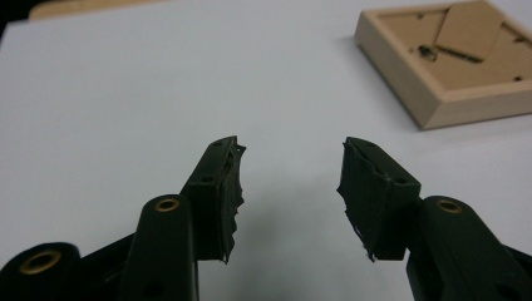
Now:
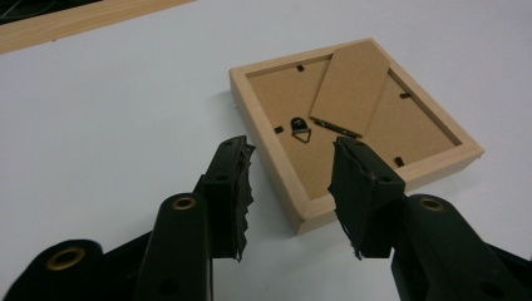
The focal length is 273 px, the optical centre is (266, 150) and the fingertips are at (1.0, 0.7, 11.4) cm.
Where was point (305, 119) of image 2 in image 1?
[430, 48]
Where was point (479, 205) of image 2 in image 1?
out of view
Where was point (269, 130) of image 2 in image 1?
[404, 51]
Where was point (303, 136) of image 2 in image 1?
[429, 57]
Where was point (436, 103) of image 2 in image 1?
out of view
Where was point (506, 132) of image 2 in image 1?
out of view
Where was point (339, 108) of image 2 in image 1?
[460, 41]
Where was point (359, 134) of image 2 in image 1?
[480, 59]
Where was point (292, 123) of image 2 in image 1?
[420, 49]
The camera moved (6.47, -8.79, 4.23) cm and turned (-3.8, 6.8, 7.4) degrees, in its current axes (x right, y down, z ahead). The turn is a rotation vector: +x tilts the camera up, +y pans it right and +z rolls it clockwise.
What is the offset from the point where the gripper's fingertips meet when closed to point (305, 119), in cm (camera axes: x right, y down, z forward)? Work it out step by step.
Match in image 1: (430, 48)
Lens distortion: small
Corrected for the turn = (430, 48) rotated by (3.8, -6.8, -7.4) degrees = (378, 16)
Shift in y = 16 - 119 = -103 px
Pixels from centre = 16 - 150 = -134 px
Depth = (focal length * move down - pixels from centre * move ahead) / shift = (273 * (-8.79) - (-134) * 4.23) / (-103) = (-2399.67 - (-566.82)) / (-103) = -1832.85 / (-103) = 17.8 cm
Right of the camera = (x - centre x) * depth / focal length = (305 - 266) * 17.8 / 273 = 2.5 cm
Down from the camera = (y - centre y) * depth / focal length = (119 - 150) * 17.8 / 273 = -2.0 cm
Offset = (right, down, depth) - fingertips = (2.5, -2.0, 17.8) - (1.0, 0.7, 11.4) = (1.5, -2.7, 6.4) cm
If I closed now, would that point be between the fingertips? no
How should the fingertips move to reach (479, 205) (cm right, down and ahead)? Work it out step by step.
Match in image 1: out of view, so can't triangulate
Depth: about 17.0 cm
Right of the camera: about 13.5 cm
Down from the camera: about 3.4 cm
Offset = (right, down, depth) - fingertips = (13.5, 3.4, 17.0) - (1.0, 0.7, 11.4) = (12.5, 2.7, 5.6) cm
If I closed now, would that point be between the fingertips? no
